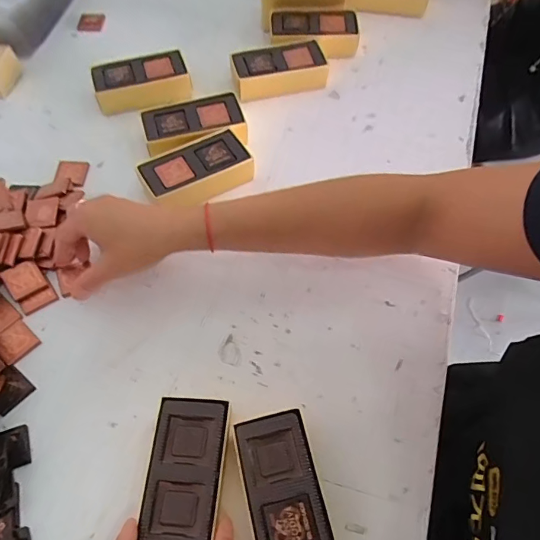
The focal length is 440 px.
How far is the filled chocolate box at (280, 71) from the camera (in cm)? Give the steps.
Endpoints: (234, 79), (327, 62)
Real size ≈ 11.7 cm
Size in pixels = sqrt((327 - 234)^2 + (79 - 62)^2) = 95 px
Distance from the camera = focal length * real size / size in pixels = 440 * 11.7 / 95 = 54.2 cm
